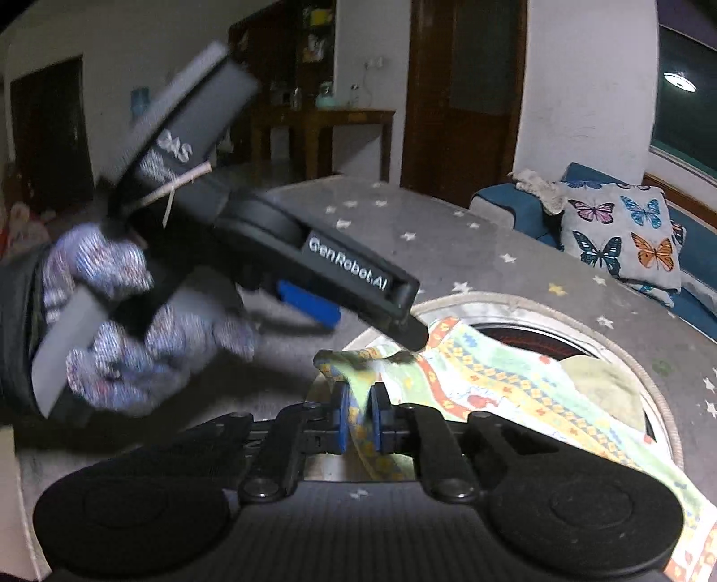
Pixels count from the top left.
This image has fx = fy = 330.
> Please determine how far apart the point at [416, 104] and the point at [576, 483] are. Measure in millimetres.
Just about 2506mm.
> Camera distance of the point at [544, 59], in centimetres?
Looks like 122.8cm.
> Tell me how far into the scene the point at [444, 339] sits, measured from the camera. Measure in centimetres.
It's roughly 25.8cm from the lens.
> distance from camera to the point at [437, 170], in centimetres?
227.7cm or so.
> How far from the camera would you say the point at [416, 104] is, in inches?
I'd say 79.2in.
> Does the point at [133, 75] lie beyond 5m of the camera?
No
